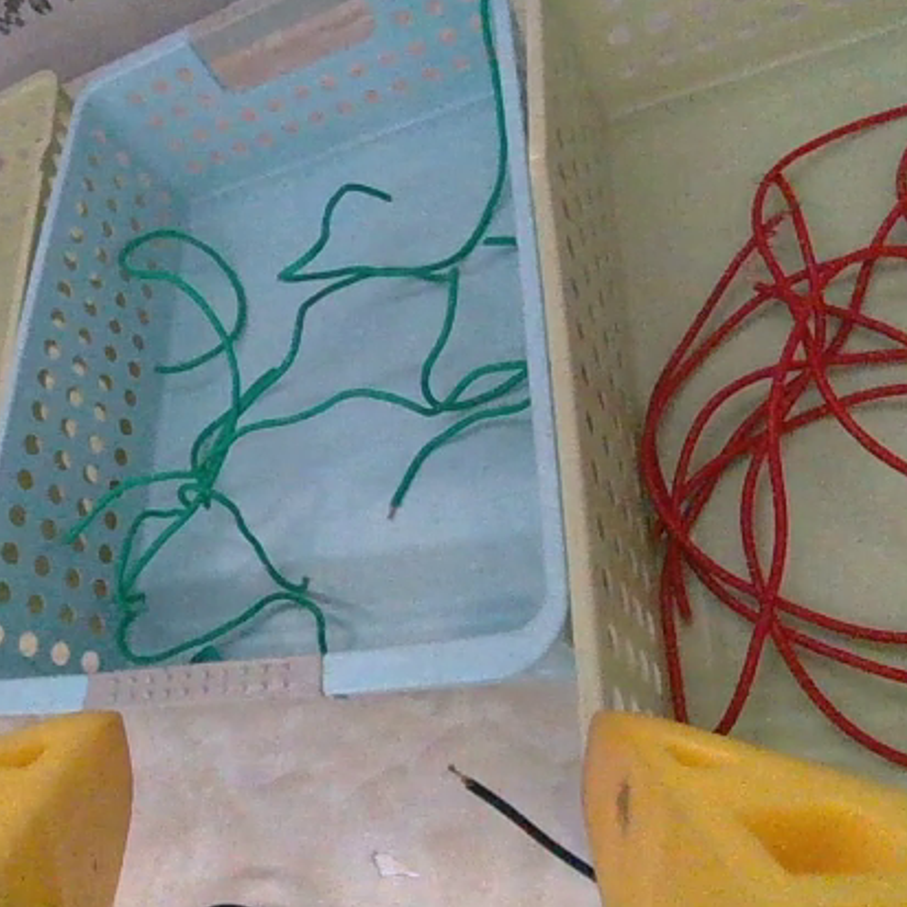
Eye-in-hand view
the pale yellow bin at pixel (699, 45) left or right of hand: Right
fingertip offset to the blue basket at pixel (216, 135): 0.066 m left / 0.018 m up / 0.376 m forward
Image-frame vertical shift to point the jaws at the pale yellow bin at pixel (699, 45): Up
